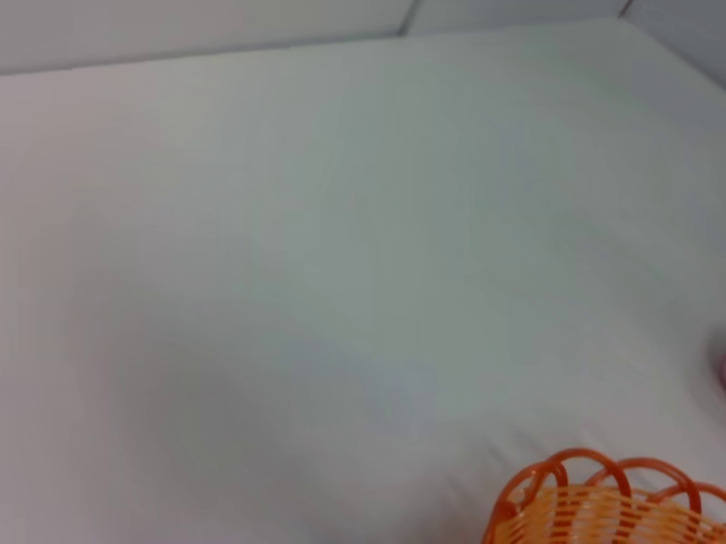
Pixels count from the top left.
Prompt: Between the spot at pixel (39,333) and the spot at pixel (495,351), which is further from where the shot was taken?
Response: the spot at pixel (495,351)

Prompt: Checking: how far is the spot at pixel (557,381) from my camera right now, in m? Roughly is fine.
Response: 0.33 m

Prompt: the camera and the basket near (611,503) less than 0.1 m apart? (Y/N)
Response: N

Prompt: How far does the camera sit from the spot at pixel (526,69), in m? Roughly is fine.
Response: 0.58 m

Prompt: What's the straight distance from the spot at pixel (565,479) over to the basket near (611,503), in m? Roughly is fine.
Response: 0.02 m

